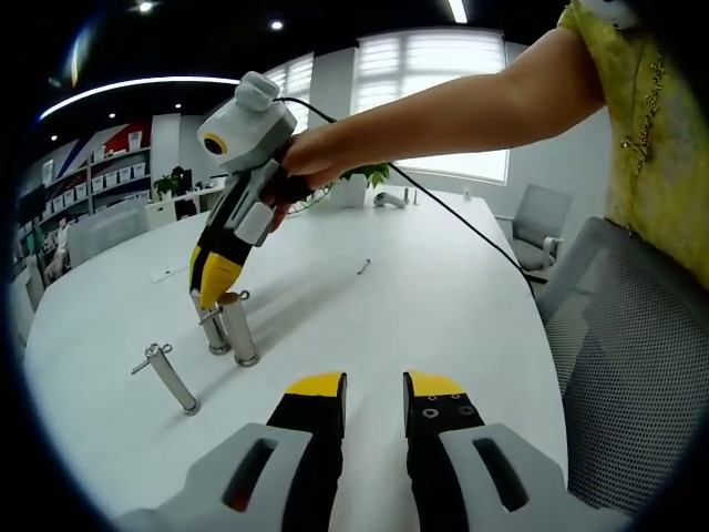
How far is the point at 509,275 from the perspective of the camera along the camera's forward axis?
0.361 metres

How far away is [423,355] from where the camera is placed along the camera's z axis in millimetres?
199

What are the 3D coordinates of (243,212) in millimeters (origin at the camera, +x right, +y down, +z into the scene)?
(-97, -44, 156)

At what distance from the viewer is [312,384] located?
0.091m

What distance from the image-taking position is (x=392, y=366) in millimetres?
186

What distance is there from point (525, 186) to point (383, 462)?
2.414 meters

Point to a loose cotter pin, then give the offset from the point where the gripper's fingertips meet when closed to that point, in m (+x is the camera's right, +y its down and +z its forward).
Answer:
(365, 266), offset (-0.012, -0.065, 0.256)

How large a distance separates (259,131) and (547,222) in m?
1.864

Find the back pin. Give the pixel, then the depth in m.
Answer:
(207,326), 0.167 m

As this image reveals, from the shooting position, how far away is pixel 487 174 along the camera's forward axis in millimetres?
1944

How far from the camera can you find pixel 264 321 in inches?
9.06

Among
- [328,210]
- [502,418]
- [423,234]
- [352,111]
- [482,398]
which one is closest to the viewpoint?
[502,418]

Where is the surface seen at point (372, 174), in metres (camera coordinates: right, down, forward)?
(0.008, -0.362, 0.831)

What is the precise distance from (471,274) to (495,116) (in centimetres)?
25.4

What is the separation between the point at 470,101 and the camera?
6.02 inches

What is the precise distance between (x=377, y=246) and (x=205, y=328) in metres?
0.349

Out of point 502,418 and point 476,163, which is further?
point 476,163

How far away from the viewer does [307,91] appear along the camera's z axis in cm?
239.9

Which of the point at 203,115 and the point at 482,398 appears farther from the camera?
the point at 203,115
